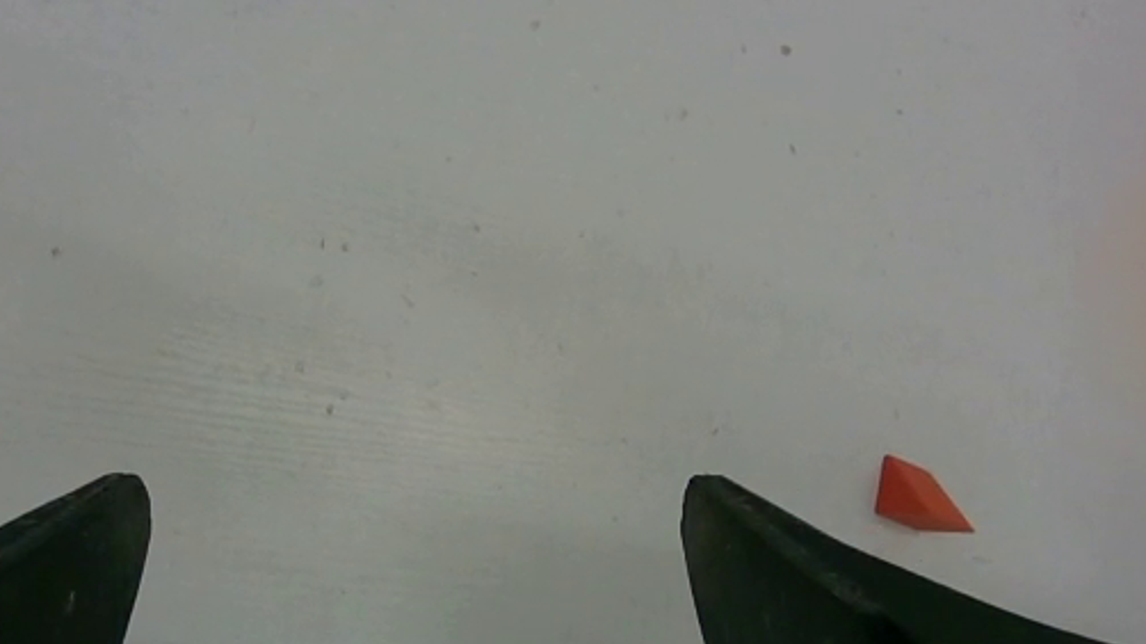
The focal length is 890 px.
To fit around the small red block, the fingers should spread 2.6 centimeters.
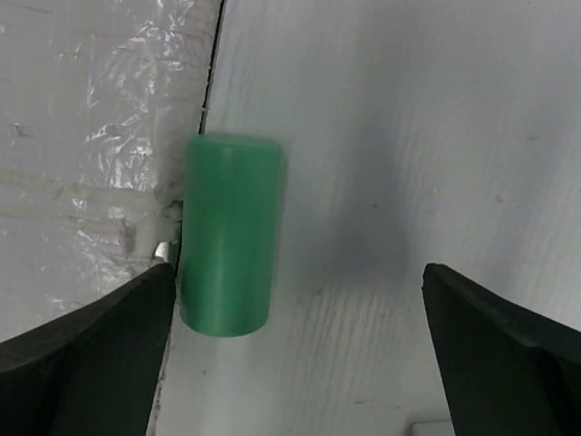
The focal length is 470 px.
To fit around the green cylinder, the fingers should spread 2.8 centimeters.
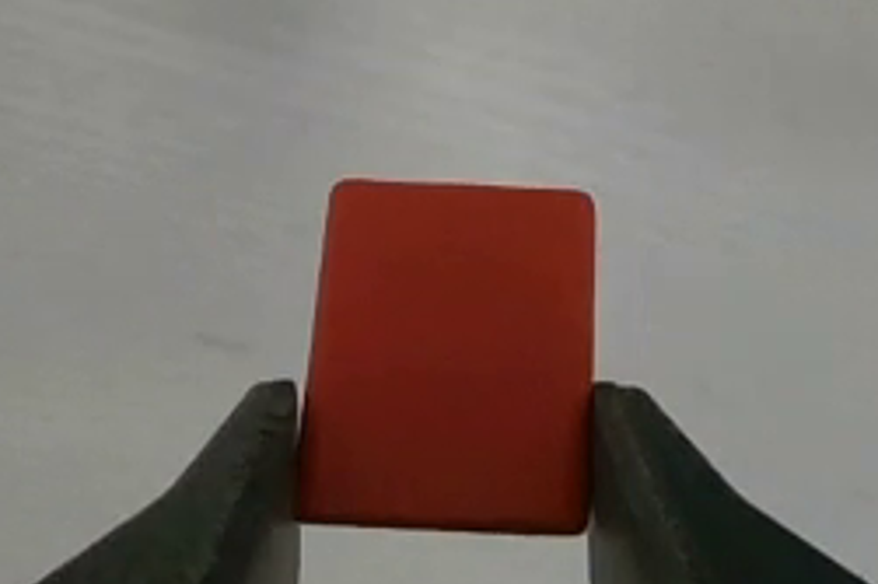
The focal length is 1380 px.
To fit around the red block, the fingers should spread 2.8 centimeters.
